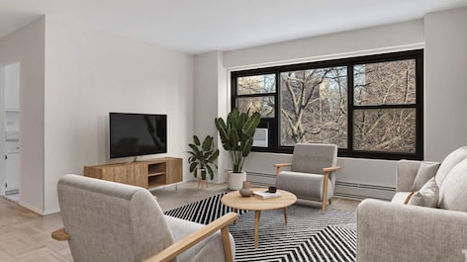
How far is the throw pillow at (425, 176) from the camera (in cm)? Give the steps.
Edge pixels: (410, 190), (440, 162)
Real size ~ 38.9 cm
Size in pixels = sqrt((440 - 410)**2 + (190 - 162)**2) = 41 px
Focal length ~ 320 px
Depth = focal length * real size / size in pixels = 320 * 38.9 / 41 = 303.6 cm
